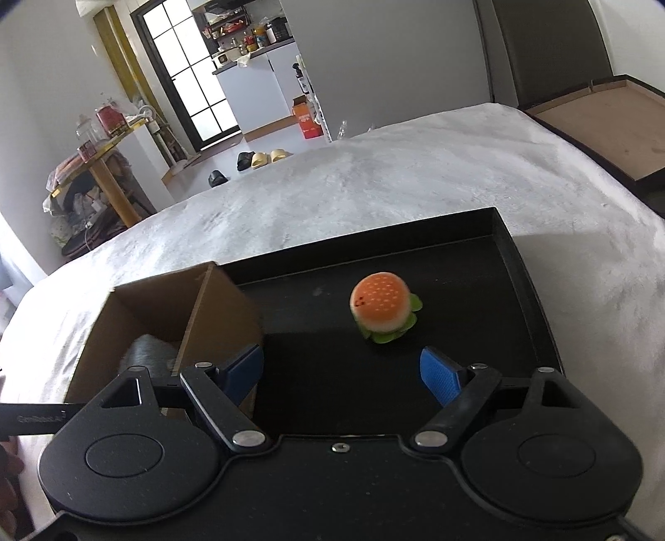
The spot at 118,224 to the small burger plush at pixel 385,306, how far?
About 1503 mm.
